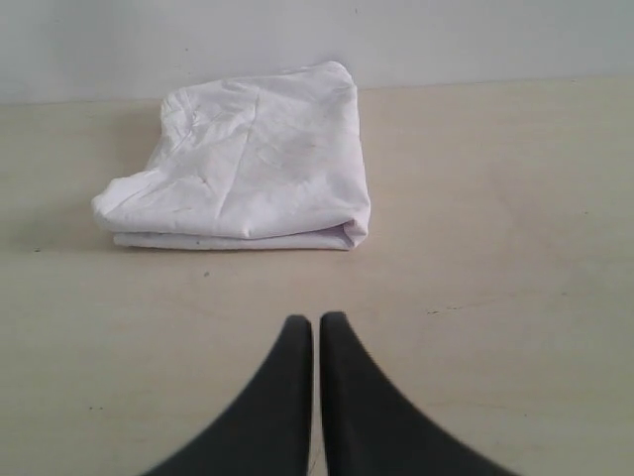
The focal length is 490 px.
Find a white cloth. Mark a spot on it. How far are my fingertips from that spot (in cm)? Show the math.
Where the fingertips would meet: at (321, 356), depth ≈ 12.0 cm
White cloth: at (256, 164), depth ≈ 46.8 cm
Forward = object depth - fingertip depth = 46.8 - 12.0 = 34.8 cm
Right of the fingertips ≈ -5.8 cm
Down from the fingertips ≈ -8.6 cm
Straight-line distance = √(forward² + right² + down²) = √(34.8² + (-5.8)² + (-8.6)²) = 36.3 cm
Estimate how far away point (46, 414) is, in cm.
30.6
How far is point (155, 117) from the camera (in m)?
0.639
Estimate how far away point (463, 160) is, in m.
0.492
